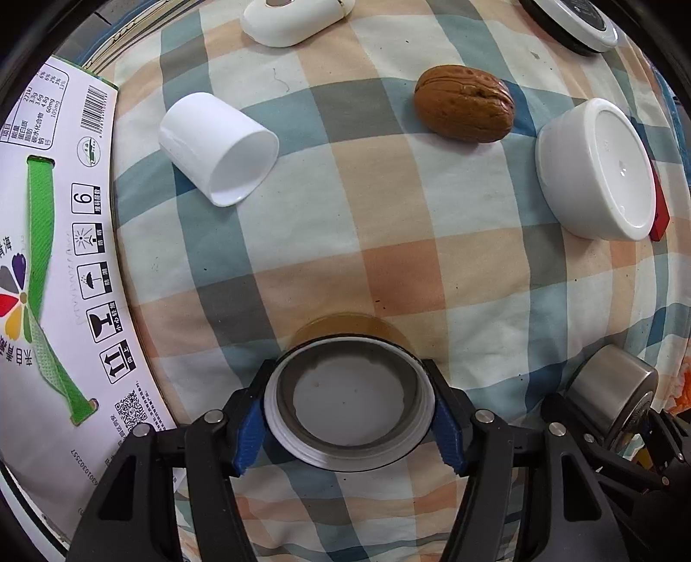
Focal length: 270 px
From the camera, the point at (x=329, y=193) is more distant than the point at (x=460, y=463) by 1.6 inches.
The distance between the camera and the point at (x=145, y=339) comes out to 4.4 inches.
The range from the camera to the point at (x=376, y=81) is 3.5 inches.
